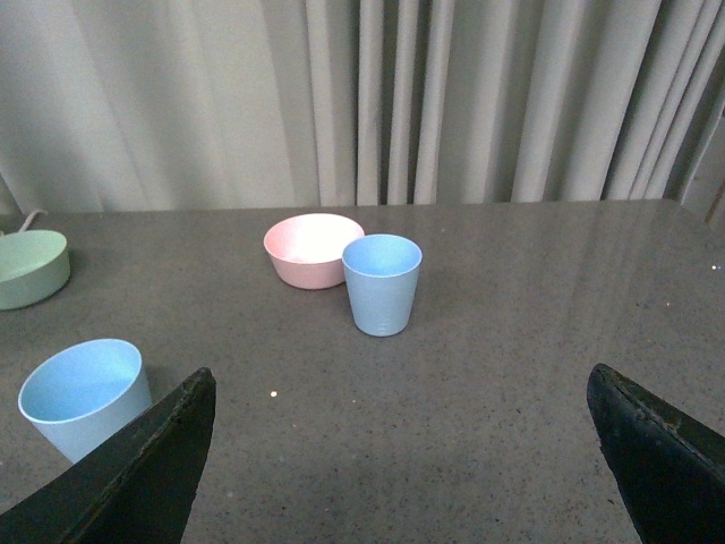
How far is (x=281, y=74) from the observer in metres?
0.604

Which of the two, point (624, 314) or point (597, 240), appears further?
point (597, 240)

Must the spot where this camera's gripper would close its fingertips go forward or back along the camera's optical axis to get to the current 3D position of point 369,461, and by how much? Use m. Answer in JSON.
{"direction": "forward", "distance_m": 0.239}

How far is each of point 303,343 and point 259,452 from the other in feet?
0.415

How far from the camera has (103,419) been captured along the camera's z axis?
295 mm

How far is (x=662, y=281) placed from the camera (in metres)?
0.534

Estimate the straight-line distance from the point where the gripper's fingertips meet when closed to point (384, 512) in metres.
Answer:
0.249

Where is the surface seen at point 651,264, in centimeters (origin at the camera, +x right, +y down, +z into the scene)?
(36.6, -1.6, 56.6)

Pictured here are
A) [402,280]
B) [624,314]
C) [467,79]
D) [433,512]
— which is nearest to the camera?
[433,512]

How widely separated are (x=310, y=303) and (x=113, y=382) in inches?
8.35

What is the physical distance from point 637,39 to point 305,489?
2.124ft

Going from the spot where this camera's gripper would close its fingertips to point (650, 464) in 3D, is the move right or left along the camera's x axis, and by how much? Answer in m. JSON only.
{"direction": "right", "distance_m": 0.044}

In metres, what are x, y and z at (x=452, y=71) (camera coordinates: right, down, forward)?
(0.123, -0.280, 0.613)

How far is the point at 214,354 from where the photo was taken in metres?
0.441

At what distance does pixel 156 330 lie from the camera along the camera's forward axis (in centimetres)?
47.2

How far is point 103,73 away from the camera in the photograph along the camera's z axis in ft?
1.973

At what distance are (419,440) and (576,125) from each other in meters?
0.549

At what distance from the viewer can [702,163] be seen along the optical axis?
0.668 meters

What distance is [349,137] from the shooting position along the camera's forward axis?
0.661m

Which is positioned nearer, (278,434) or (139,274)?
(278,434)

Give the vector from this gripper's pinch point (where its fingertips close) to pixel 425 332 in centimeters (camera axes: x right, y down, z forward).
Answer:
(5.6, 3.4, 36.2)

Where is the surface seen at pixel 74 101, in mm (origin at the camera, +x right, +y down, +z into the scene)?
(-406, -248, 629)

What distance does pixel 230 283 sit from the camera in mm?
541

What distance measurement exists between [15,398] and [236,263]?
26.6 cm

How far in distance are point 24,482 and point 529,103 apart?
2.337ft

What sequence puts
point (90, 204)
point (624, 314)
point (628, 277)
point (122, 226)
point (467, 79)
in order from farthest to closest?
point (90, 204), point (122, 226), point (467, 79), point (628, 277), point (624, 314)
